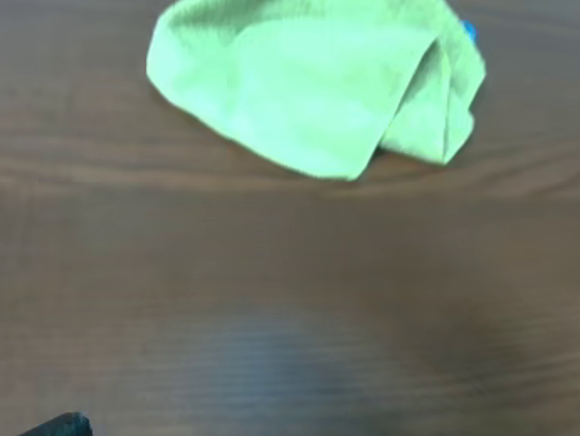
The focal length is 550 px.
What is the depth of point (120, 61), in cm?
40.2
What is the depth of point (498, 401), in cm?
27.6
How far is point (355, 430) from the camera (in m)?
0.258
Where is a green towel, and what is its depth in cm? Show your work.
Pixel: (315, 58)
Edges: (148, 73), (483, 73)
Size in the image = 483 - 148 = 335 px
Real size: about 23.8 cm
Depth = focal length * real size / size in the image = 550 * 23.8 / 335 = 39.1 cm
